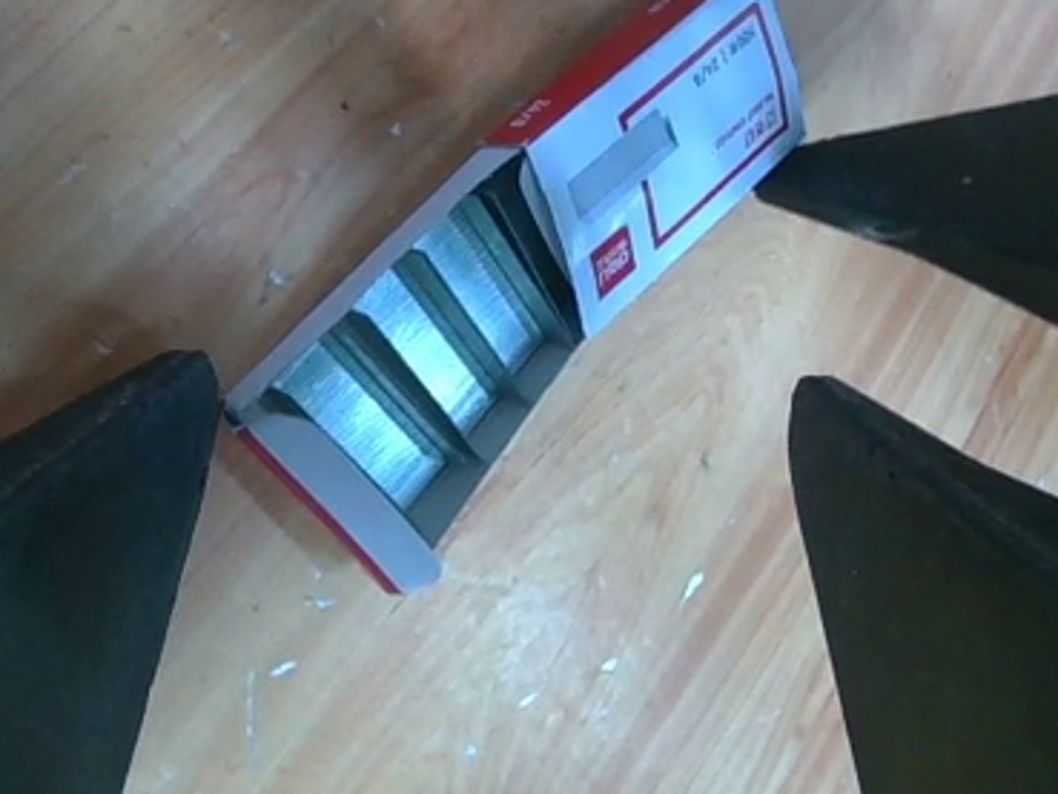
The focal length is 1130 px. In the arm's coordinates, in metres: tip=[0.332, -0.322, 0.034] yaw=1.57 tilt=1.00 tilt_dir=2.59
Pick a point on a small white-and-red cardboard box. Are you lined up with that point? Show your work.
Small white-and-red cardboard box: pixel (391, 402)
Spot straight below the gripper: (391, 361)
Gap right in the image ≈ 0.000 m
Gap up in the image ≈ -0.006 m
Image right, in the arm's axes = (cos(yaw), sin(yaw)) = (cos(1.57), sin(1.57)) = (0.001, 1.000)
Image up, in the arm's axes = (-sin(yaw), cos(yaw)) = (-1.000, 0.001)
Move = gap right × image right + gap up × image up = 0.000 × (0.001, 1.000) + (-0.006) × (-1.000, 0.001) = (0.006, 0.000) m
Target = tip + move = (0.332, -0.322) + (0.006, 0.000) = (0.338, -0.322) m
Length of the move = √(0.006² + 0.000²) = 0.006 m
Lined up (within 0.02 m)? 0.006 < 0.02, so yes
